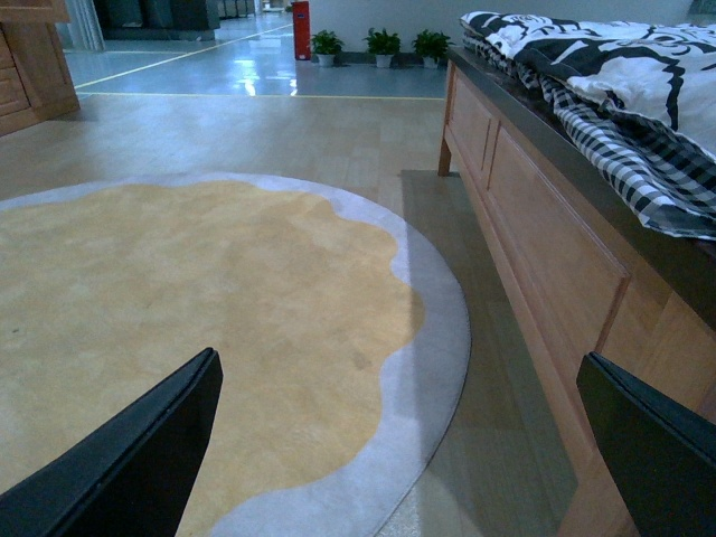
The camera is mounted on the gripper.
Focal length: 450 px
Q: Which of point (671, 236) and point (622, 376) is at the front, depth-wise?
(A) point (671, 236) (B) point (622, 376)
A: B
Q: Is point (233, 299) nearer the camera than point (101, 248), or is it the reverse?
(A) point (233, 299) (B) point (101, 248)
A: A
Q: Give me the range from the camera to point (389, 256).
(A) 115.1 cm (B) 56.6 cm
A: A
